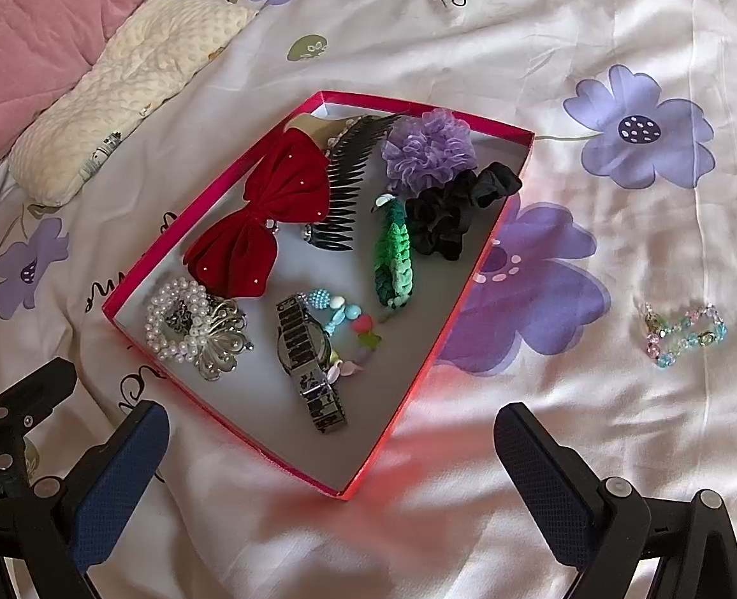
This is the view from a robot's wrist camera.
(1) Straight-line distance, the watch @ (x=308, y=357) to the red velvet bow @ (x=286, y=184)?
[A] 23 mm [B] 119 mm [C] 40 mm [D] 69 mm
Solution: B
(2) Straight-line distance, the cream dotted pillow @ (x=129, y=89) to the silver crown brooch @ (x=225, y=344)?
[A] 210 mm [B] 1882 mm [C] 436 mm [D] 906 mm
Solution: C
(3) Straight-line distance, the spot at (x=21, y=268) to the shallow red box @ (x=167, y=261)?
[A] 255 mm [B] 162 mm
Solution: A
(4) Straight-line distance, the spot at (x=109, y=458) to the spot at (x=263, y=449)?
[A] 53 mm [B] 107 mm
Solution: B
